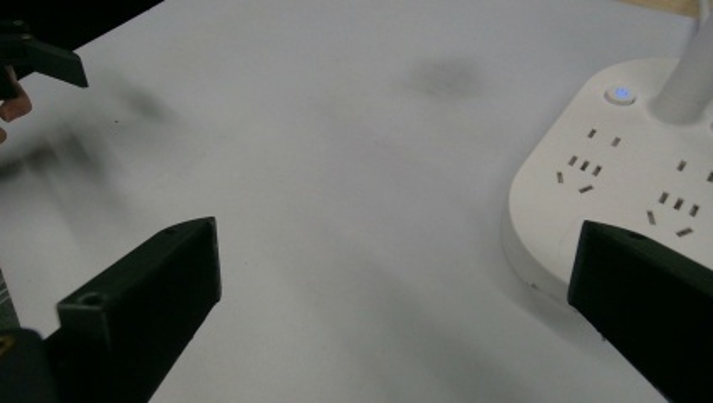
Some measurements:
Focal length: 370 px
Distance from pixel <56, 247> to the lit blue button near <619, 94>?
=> roughly 40.6 centimetres
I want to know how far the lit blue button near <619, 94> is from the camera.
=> roughly 21.4 centimetres
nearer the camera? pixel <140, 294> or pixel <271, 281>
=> pixel <140, 294>
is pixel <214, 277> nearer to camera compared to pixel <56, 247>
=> yes
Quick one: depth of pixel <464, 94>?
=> roughly 28.2 centimetres
